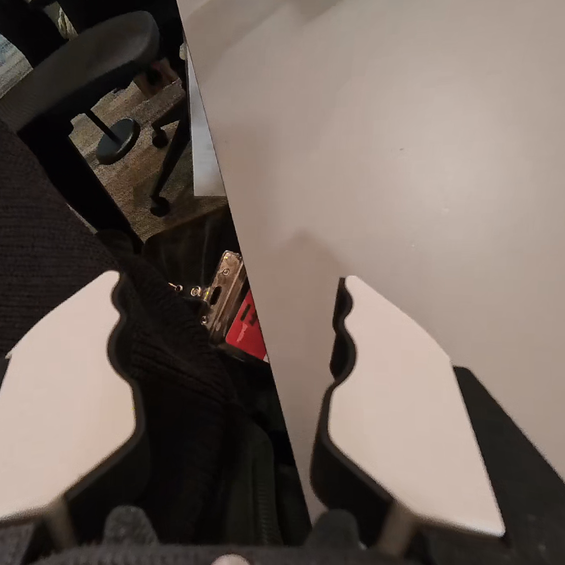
Estimate the distance from the camera to the surface at 558,504. (in cm) 6.9
The surface at 365,215 is it farther from camera than the surface at 166,302? no
I want to know how far the surface at 166,302 is from the table @ 485,127. (in cm) 20.6
